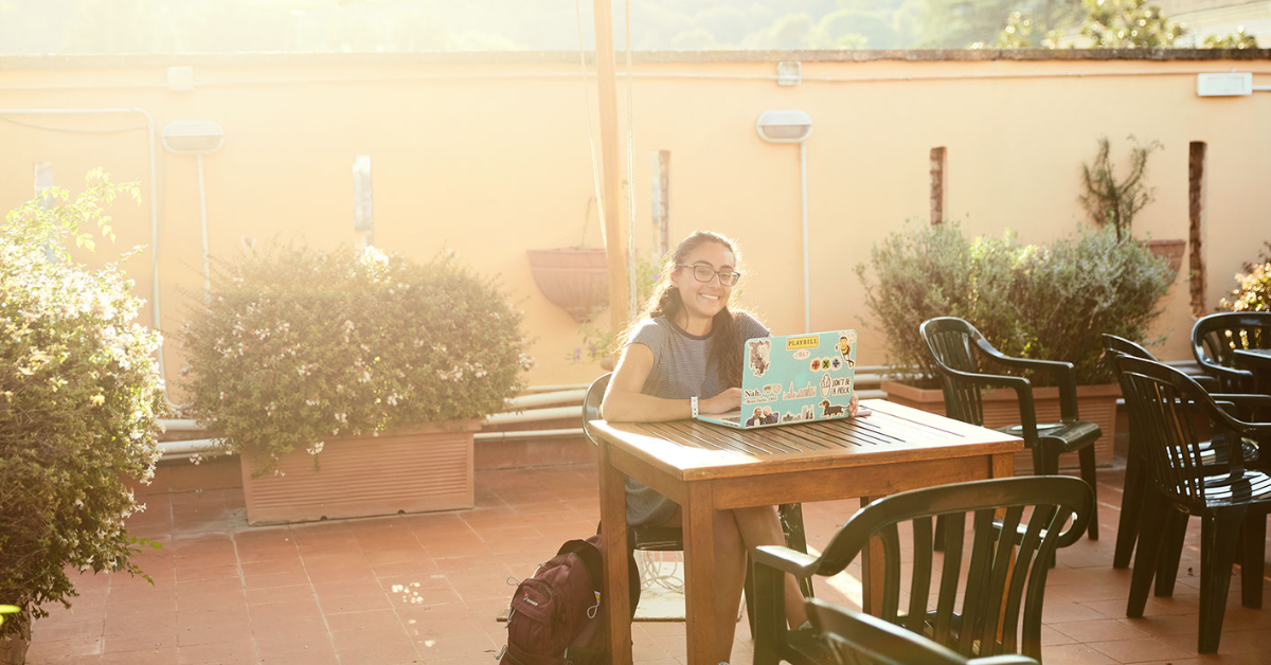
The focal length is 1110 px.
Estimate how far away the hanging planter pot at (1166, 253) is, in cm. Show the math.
Endpoints: (1146, 245), (1186, 245)
Actual size ≈ 27.3 cm
Size in pixels = 1186 - 1146 = 40 px
Distance = focal length × actual size / size in pixels = 1110 × 27.3 / 40 = 757.6 cm
